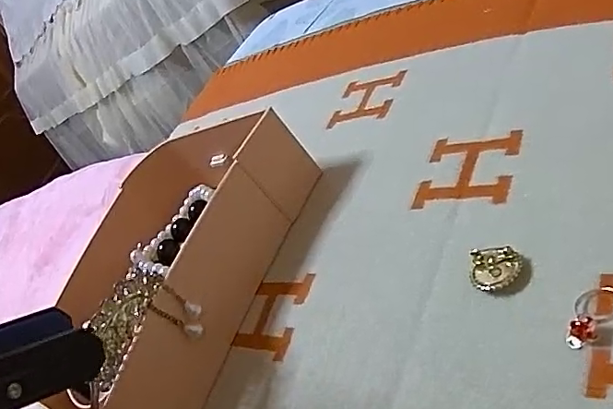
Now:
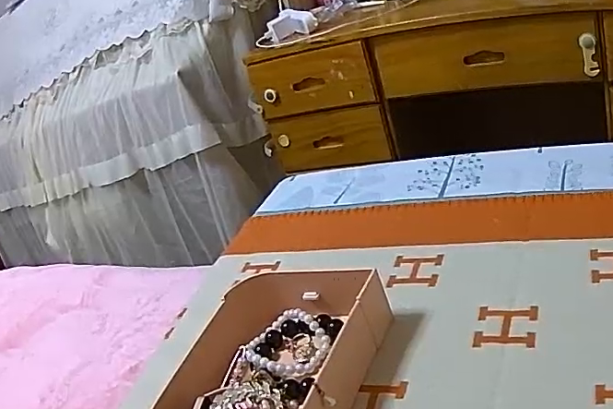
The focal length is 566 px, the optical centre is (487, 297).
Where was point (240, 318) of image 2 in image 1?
[140, 210]
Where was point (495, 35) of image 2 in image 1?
out of view
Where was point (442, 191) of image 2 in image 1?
out of view
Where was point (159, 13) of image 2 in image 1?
out of view
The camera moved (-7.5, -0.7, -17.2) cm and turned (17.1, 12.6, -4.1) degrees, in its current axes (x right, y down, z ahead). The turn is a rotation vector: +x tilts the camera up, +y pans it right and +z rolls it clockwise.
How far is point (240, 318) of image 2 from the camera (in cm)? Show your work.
In image 1: (140, 210)
Lens distortion: too large to triangulate
Depth: about 43.6 cm
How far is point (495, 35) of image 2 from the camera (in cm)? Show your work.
In image 1: out of view, so can't triangulate
Depth: about 107.2 cm
